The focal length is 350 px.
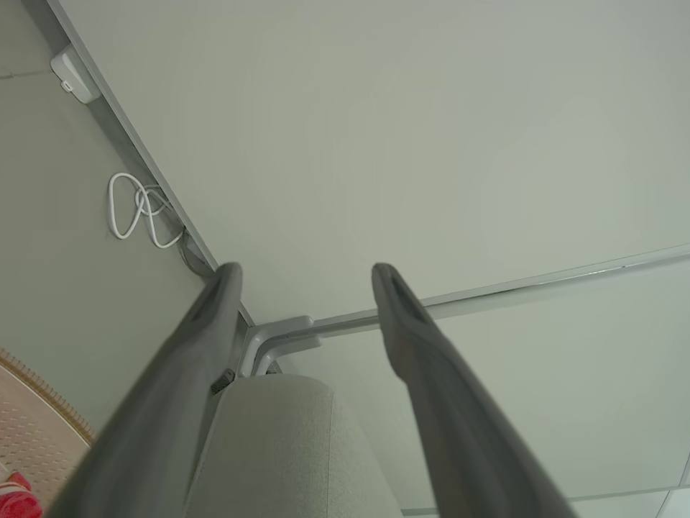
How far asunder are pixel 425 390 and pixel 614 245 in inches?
36.18

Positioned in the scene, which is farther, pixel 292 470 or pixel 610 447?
pixel 610 447

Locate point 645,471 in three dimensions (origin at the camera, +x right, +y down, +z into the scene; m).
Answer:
(1.064, 0.753, 1.277)

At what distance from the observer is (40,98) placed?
55.1 cm

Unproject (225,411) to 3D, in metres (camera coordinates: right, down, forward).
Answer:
(-0.223, 0.284, 0.646)

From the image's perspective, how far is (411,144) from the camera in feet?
2.20

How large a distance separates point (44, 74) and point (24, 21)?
95mm

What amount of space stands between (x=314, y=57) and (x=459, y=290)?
60.6cm

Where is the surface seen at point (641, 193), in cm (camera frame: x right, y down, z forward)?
(58.7, -13.1, 71.4)

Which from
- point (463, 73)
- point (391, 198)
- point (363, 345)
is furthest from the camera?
point (363, 345)

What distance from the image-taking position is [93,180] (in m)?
0.63

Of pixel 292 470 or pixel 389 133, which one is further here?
pixel 389 133

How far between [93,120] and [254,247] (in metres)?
0.42

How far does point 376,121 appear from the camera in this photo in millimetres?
648

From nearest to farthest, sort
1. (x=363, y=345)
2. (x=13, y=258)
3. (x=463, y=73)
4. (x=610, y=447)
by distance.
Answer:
(x=13, y=258) < (x=463, y=73) < (x=363, y=345) < (x=610, y=447)

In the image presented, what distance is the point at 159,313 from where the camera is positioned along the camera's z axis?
72.7 cm

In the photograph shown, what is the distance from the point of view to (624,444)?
1.19 meters

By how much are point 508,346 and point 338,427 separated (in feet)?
1.85

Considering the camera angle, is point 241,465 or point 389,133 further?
point 389,133

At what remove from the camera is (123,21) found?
55.4 centimetres

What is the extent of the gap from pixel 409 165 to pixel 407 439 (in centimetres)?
95.9

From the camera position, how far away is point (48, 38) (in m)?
0.59

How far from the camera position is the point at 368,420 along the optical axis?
1.17 m
